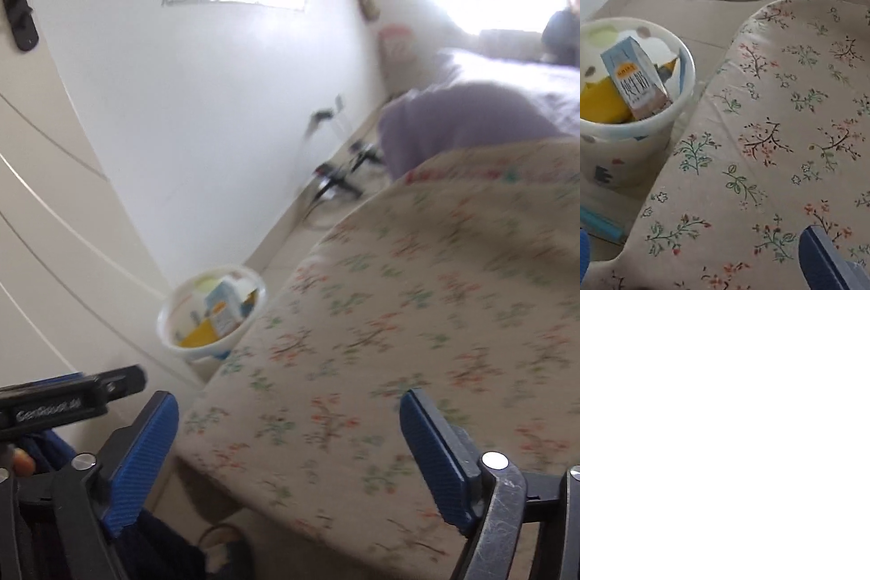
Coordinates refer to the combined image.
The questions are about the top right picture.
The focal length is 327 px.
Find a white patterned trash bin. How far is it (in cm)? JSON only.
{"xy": [620, 136], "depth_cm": 36.0}
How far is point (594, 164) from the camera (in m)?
0.436
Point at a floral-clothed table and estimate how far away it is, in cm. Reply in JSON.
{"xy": [854, 146], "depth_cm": 34.1}
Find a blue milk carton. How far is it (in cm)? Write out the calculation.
Position in the image: (639, 80)
Endpoints: (617, 88), (654, 67)
Size in pixels = √((654 - 617)² + (88 - 67)²) = 43 px
Physical size ≈ 5.6 cm
Depth = focal length · physical size / size in pixels = 327 · 5.6 / 43 = 42.6 cm
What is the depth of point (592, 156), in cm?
41.8
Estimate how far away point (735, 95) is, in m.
0.358
